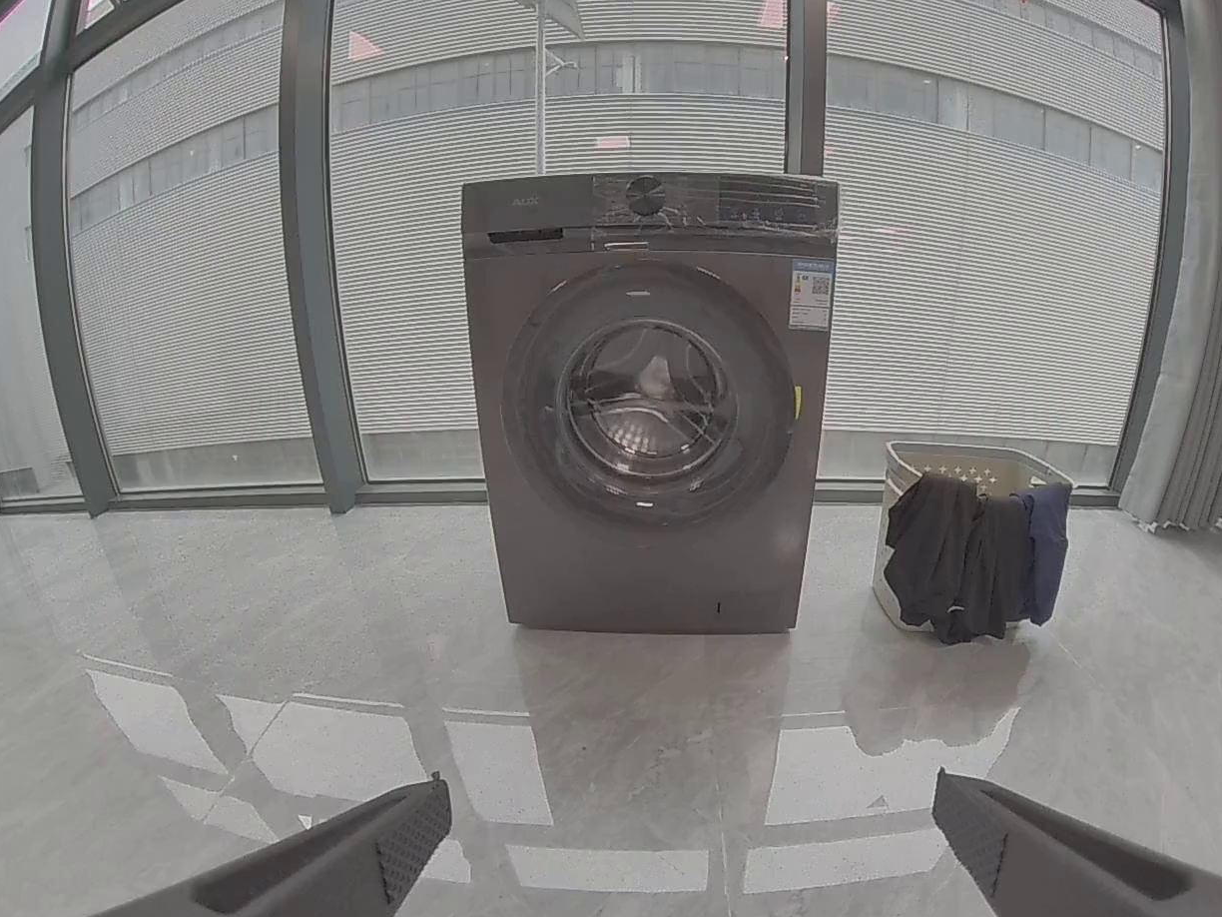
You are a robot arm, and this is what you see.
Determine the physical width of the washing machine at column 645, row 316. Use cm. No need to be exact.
58 centimetres wide.
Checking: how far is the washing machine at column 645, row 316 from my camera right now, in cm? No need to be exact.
I'd estimate 78 centimetres.
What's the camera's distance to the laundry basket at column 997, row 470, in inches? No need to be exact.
I'd say 45 inches.
